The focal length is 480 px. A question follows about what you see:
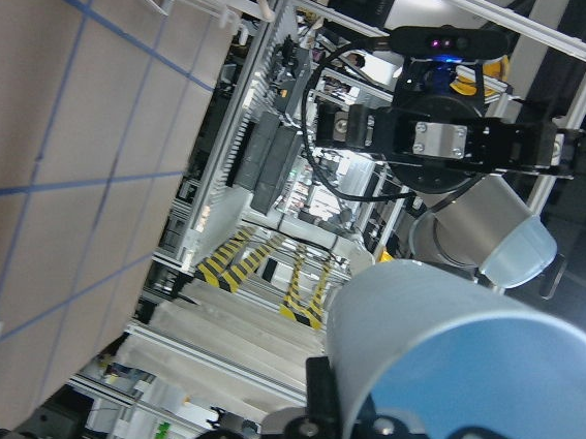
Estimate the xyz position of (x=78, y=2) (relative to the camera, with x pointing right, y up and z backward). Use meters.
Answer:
(-0.254, 0.257, -0.565)

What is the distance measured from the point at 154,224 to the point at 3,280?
0.62 m

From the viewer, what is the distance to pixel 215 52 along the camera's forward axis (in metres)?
1.16

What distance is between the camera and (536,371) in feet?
0.54

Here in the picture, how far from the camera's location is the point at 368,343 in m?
0.14

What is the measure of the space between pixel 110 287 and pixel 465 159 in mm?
1000

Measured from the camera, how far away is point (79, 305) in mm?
973

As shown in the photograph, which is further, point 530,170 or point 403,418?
point 530,170

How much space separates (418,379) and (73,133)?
63.0 centimetres

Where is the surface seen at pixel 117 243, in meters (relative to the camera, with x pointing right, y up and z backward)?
(-0.381, -0.051, -1.041)

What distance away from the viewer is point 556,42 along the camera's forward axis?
120.2 centimetres

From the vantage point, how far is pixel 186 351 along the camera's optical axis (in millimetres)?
1485

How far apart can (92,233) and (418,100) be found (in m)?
0.74

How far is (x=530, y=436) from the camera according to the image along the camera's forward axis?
6.54 inches

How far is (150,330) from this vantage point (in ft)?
4.88

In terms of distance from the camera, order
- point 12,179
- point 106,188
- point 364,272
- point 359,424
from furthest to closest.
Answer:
point 106,188, point 12,179, point 364,272, point 359,424

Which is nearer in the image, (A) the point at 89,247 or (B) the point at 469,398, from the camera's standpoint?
(B) the point at 469,398

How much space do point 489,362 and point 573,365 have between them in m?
0.03

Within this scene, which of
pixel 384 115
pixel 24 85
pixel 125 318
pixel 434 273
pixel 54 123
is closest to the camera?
pixel 434 273

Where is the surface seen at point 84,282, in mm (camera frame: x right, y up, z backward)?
(-413, -125, -952)

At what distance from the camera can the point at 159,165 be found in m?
1.11

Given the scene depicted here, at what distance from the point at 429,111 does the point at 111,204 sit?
2.442 ft

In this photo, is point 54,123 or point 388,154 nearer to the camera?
point 388,154
